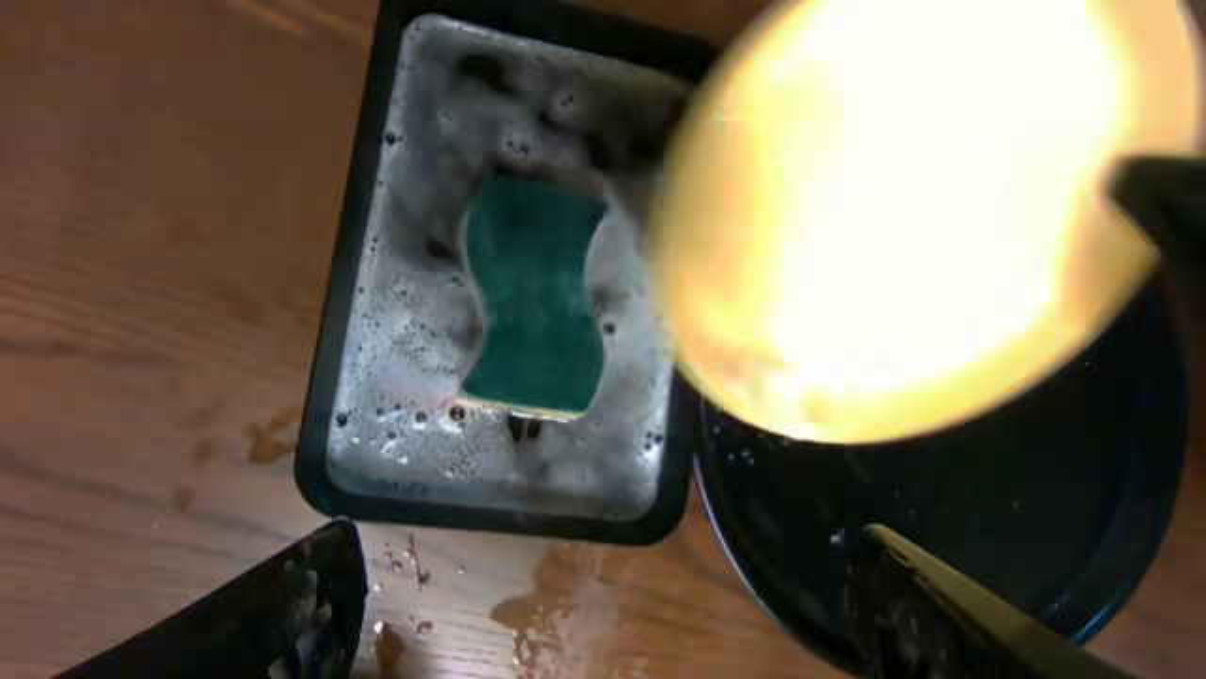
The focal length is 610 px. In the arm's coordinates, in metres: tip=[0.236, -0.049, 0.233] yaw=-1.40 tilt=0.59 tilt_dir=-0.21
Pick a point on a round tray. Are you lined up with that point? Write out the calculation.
Round tray: at (1031, 493)
Where the gripper would land: (496, 439)
Gap right in the image ≈ 0.349 m
Gap up in the image ≈ -0.039 m
Image right, in the arm's axes = (cos(yaw), sin(yaw)) = (cos(-1.40), sin(-1.40)) = (0.170, -0.985)
Image up, in the arm's axes = (-sin(yaw), cos(yaw)) = (0.985, 0.170)
Move = gap right * image right + gap up * image up = 0.349 * (0.170, -0.985) + (-0.039) * (0.985, 0.170) = (0.021, -0.350) m
Goal = tip + move = (0.236, -0.049) + (0.021, -0.350) = (0.257, -0.399) m
Length of the move = sqrt(0.021^2 + (-0.350)^2) = 0.351 m
Lined up (within 0.02 m)? 0.351 >= 0.02, so no
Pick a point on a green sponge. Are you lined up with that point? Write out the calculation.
Green sponge: at (534, 223)
Where the gripper would land: (496, 439)
Gap right in the image ≈ 0.015 m
Gap up in the image ≈ 0.110 m
Image right, in the arm's axes = (cos(yaw), sin(yaw)) = (cos(-1.40), sin(-1.40)) = (0.170, -0.985)
Image up, in the arm's axes = (-sin(yaw), cos(yaw)) = (0.985, 0.170)
Move = gap right * image right + gap up * image up = 0.015 * (0.170, -0.985) + 0.110 * (0.985, 0.170) = (0.111, 0.004) m
Goal = tip + move = (0.236, -0.049) + (0.111, 0.004) = (0.347, -0.045) m
Length of the move = sqrt(0.111^2 + 0.004^2) = 0.111 m
Lined up (within 0.02 m)? 0.111 >= 0.02, so no
